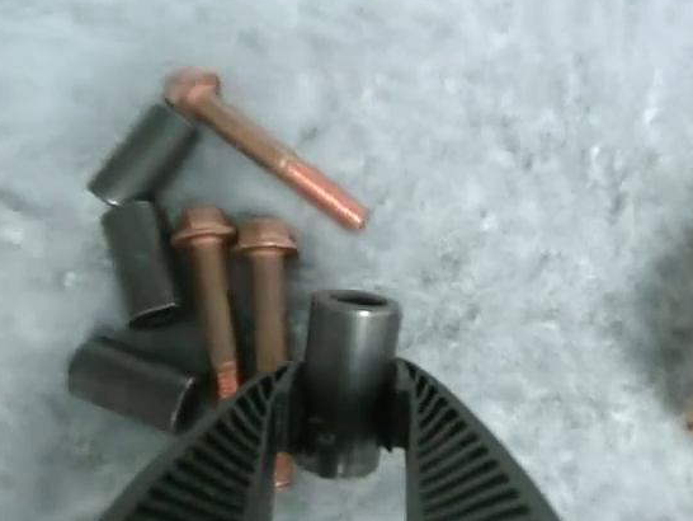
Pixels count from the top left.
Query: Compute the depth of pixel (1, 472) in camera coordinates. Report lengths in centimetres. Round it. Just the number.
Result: 16
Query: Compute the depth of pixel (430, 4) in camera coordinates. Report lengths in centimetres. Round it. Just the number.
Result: 19
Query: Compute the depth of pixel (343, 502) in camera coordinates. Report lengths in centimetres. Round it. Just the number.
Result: 15
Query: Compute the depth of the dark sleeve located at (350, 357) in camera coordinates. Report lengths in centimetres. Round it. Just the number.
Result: 11
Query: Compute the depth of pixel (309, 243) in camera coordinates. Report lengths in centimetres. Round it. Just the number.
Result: 17
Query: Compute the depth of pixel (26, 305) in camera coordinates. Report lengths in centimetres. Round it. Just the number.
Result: 18
